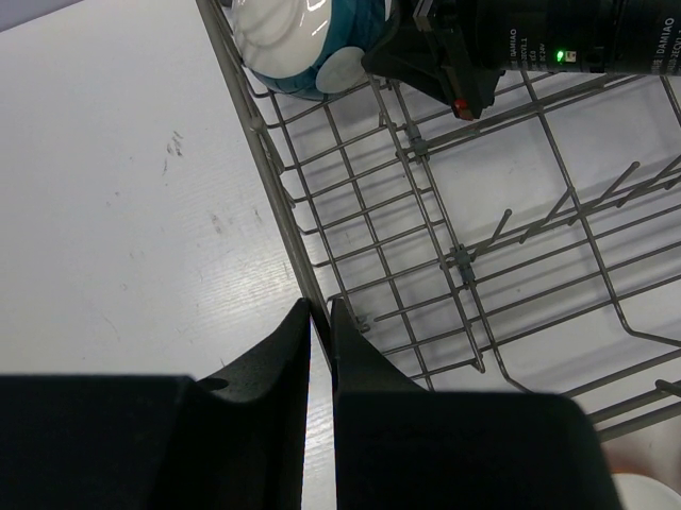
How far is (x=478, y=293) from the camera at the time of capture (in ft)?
1.247

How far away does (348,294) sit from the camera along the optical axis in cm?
38.5

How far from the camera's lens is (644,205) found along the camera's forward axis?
1.239ft

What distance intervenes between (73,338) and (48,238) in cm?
10.0

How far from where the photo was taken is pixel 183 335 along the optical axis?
391mm

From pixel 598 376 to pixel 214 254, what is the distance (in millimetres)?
370

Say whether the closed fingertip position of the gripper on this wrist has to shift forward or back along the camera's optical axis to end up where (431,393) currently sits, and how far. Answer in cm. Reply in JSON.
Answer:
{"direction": "back", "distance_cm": 11.6}

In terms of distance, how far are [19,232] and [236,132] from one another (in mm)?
234

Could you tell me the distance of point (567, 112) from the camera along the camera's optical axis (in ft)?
1.260

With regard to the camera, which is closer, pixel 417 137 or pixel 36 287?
pixel 417 137

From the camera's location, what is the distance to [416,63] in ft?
0.830

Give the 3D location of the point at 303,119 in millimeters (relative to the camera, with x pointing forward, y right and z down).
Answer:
(389, -33, -129)

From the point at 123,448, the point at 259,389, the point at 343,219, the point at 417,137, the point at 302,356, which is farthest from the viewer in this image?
the point at 343,219

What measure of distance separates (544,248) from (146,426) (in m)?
0.404

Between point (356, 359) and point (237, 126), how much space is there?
0.358m

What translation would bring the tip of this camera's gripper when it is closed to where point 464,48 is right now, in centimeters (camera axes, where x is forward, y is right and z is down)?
(4.3, 6.4, -11.5)

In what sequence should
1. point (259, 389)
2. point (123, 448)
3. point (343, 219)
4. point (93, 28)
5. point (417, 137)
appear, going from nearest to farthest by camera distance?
point (123, 448) < point (259, 389) < point (417, 137) < point (343, 219) < point (93, 28)

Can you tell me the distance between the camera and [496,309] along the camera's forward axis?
0.377m

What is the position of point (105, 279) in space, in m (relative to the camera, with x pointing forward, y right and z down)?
(0.396, -0.223, 0.021)

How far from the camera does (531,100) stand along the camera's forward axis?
38.4 cm

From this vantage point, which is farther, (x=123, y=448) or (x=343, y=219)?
(x=343, y=219)

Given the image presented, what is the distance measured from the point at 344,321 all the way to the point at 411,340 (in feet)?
0.905

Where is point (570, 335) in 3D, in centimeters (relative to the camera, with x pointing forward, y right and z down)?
(37.6, 21.1, 7.1)

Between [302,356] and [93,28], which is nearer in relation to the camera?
[302,356]

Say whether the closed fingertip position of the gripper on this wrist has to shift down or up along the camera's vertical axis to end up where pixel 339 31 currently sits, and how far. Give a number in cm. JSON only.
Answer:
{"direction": "up", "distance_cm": 16.7}

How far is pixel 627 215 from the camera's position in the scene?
1.240 feet

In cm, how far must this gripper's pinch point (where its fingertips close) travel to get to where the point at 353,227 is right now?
24.0
